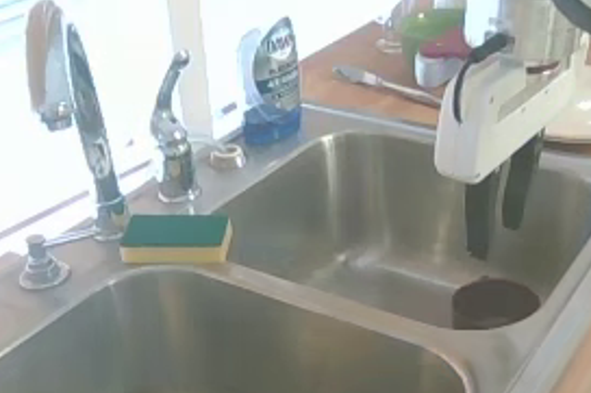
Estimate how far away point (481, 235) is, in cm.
71.7
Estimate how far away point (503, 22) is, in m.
0.620
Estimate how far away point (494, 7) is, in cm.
61.9
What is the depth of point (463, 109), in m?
0.611
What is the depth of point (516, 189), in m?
0.768
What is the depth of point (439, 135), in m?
0.629
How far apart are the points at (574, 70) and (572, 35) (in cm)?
10.9
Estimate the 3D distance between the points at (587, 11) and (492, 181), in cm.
18.9
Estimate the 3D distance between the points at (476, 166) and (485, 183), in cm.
5.5
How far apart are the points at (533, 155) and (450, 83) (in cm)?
15.8
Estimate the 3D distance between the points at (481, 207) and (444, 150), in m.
0.084
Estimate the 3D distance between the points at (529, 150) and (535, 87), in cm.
7.4
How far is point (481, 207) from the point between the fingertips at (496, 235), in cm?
7.1
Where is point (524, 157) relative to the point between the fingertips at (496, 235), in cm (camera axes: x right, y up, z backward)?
2.2, 6.7, 1.4
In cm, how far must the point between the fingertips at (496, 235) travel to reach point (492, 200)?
7.4
